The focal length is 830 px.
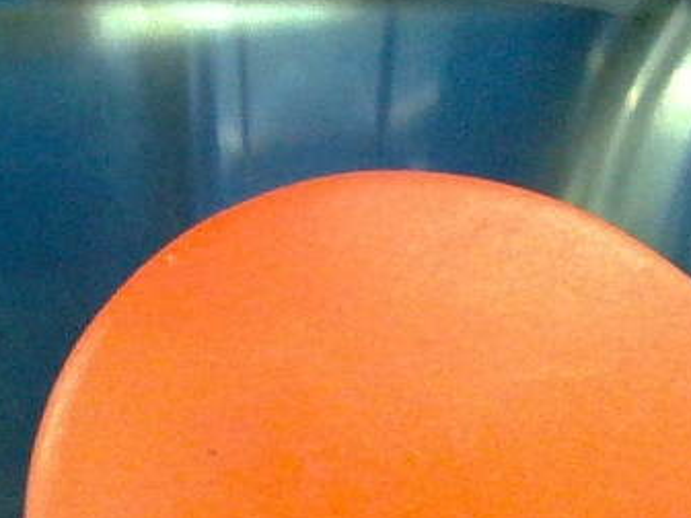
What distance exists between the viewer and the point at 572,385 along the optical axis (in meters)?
0.063

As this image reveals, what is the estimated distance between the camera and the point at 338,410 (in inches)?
2.37

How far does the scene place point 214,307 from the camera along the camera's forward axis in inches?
2.45

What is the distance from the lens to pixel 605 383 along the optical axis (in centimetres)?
6.3

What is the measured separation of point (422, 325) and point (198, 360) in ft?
0.056

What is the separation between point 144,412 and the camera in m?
0.059

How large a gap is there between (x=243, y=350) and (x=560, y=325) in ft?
0.079

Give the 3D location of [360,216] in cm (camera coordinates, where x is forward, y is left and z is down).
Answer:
(6.7, -0.1, -0.3)

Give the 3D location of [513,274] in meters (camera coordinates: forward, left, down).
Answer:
(0.066, -0.013, 0.001)

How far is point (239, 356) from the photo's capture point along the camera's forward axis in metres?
0.061

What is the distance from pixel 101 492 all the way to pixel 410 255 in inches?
1.16

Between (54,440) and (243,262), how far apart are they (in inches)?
0.78

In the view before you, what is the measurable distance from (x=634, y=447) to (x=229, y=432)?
0.098ft

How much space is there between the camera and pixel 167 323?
0.062m

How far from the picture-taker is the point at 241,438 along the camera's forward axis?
59 millimetres

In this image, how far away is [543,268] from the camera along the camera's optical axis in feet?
0.218

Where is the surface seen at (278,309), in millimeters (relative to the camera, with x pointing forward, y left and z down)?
(62, 5, 4)
